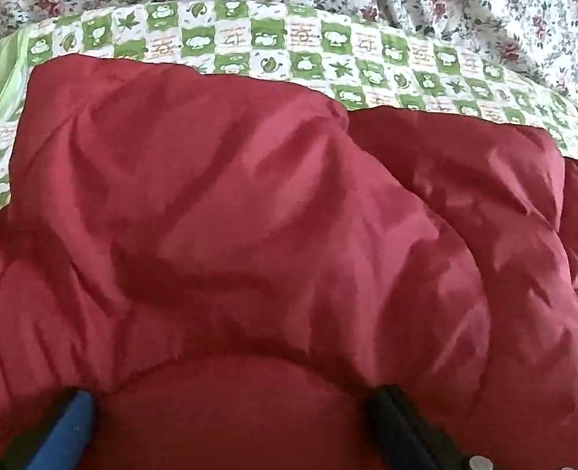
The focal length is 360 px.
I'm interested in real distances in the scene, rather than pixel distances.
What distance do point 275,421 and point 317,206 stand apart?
62 millimetres

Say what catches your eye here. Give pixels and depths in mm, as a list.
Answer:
- puffy red jacket (251, 233): 99 mm
- green-and-white checked sheet (368, 51): 395 mm

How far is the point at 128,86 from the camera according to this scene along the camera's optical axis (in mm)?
121

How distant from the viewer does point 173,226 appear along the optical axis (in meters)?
0.10

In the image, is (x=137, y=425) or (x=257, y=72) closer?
(x=137, y=425)

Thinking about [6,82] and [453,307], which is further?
[6,82]

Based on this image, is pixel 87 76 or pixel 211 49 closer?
pixel 87 76

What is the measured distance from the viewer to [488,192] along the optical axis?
0.478 ft

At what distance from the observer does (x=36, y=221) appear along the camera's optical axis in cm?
9.4

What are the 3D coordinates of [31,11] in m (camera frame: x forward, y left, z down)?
(0.314, 0.310, -0.314)

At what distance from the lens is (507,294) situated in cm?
11.4

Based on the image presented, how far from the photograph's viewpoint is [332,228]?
10.4 cm

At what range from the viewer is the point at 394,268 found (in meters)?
0.11

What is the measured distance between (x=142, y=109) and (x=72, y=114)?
1.06 inches

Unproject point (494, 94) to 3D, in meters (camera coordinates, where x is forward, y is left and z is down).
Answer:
(0.404, -0.280, -0.195)

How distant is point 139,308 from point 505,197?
6.17 inches

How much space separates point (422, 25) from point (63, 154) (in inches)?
19.20

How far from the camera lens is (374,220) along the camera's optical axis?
114 mm
